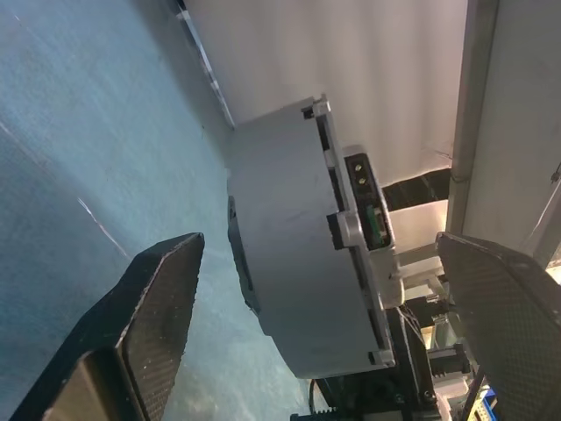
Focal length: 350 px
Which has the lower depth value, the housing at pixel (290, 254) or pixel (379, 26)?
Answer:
The housing at pixel (290, 254) is in front.
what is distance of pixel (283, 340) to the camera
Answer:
9.8 cm, roughly.
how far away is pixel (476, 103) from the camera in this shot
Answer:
Its depth is about 55.0 cm.
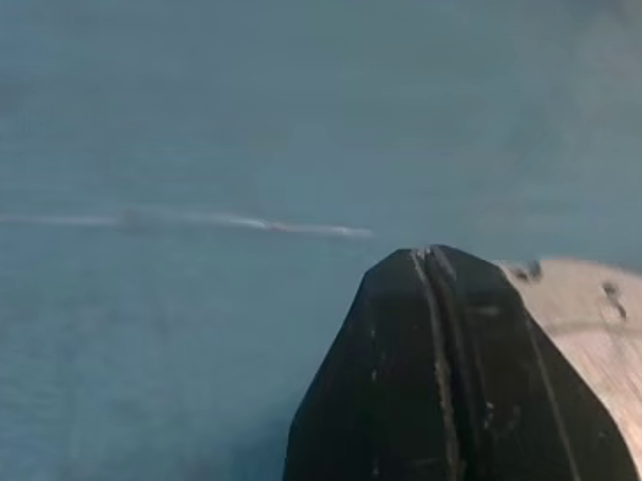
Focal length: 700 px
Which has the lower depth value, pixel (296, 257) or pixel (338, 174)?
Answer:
Pixel (296, 257) is in front.
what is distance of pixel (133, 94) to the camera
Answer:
22.4 cm, roughly.
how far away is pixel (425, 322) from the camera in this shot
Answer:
Its depth is about 7.7 cm.
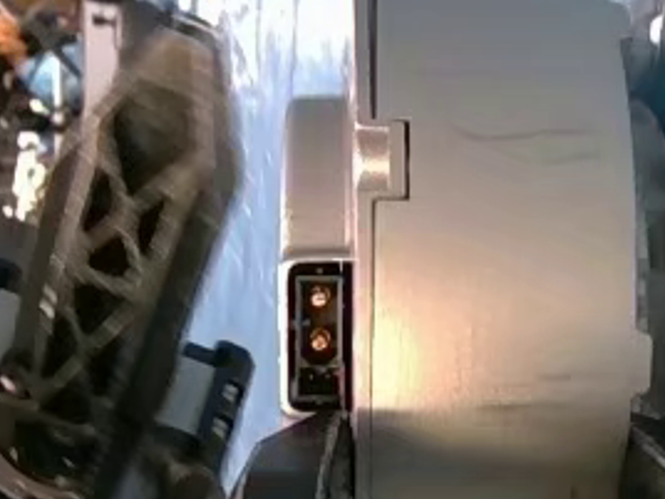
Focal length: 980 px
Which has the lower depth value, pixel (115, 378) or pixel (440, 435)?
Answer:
Pixel (440, 435) is in front.
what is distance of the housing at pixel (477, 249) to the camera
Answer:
8.8 cm, roughly.
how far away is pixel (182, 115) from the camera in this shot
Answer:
Its depth is about 12.5 cm.
